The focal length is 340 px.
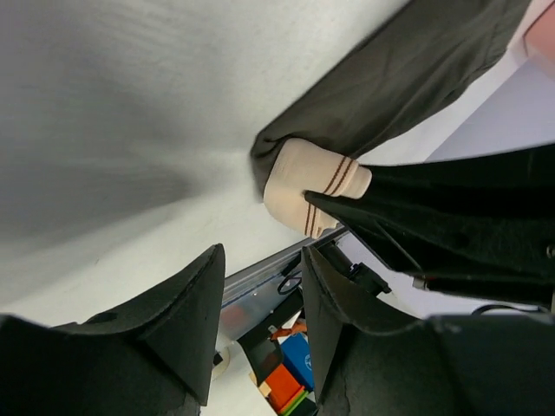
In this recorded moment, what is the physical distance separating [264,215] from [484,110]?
68.8cm

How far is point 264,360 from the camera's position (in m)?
2.58

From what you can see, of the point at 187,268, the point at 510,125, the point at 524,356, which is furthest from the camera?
the point at 510,125

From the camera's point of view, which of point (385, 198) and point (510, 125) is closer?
point (385, 198)

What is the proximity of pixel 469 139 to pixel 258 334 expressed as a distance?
849 millimetres

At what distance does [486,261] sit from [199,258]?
0.13 m

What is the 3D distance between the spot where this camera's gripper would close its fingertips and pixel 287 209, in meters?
0.06

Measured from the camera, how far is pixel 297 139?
0.18m

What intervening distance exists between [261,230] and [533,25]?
411 mm

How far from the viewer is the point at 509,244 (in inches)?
5.63

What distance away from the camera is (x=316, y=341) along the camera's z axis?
99 millimetres

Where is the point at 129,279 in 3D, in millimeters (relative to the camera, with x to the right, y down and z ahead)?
(-79, 37, 184)

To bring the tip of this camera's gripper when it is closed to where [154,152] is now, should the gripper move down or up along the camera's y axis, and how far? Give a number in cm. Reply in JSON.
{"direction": "up", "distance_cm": 3.8}

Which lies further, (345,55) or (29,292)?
(345,55)

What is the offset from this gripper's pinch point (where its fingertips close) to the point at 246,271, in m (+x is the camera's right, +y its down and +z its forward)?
(-0.028, 0.051, 0.238)

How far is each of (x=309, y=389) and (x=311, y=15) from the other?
9.951ft

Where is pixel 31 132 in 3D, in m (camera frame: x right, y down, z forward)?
(-0.059, -0.019, 0.081)

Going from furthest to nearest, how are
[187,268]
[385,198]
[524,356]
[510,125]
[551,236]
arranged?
1. [510,125]
2. [385,198]
3. [551,236]
4. [187,268]
5. [524,356]

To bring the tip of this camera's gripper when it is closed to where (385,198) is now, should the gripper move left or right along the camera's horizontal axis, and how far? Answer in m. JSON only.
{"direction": "right", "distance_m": 0.060}

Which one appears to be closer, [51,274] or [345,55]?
[51,274]

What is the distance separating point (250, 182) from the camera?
0.19m

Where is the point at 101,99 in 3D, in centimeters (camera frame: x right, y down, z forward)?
(-4.5, -2.9, 8.8)

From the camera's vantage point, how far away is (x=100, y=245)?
13.9cm

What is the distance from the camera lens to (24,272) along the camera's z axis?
4.71 inches

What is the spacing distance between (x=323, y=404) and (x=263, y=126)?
113mm

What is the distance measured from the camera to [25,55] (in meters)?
0.07

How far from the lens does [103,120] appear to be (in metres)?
0.09
